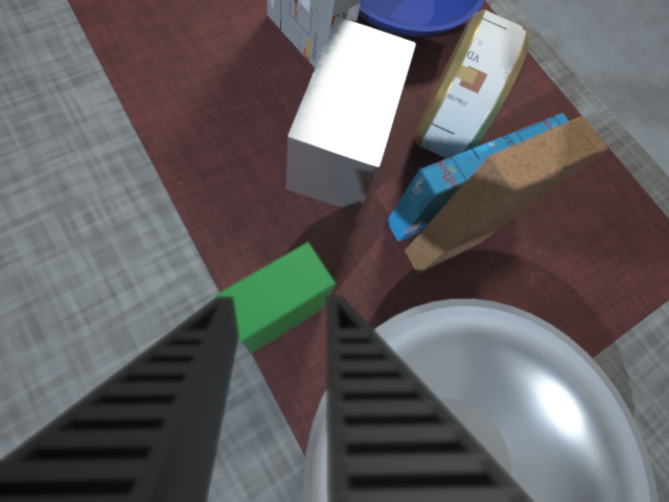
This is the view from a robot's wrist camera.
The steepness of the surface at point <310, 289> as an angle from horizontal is 1°.
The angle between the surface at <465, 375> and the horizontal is 26°.
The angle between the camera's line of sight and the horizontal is 70°.
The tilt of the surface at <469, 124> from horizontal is 67°.
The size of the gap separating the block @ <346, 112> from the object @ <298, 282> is 0.053 metres.
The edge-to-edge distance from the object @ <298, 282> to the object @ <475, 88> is 0.107 metres.
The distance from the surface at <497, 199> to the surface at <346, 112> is 0.099 metres.
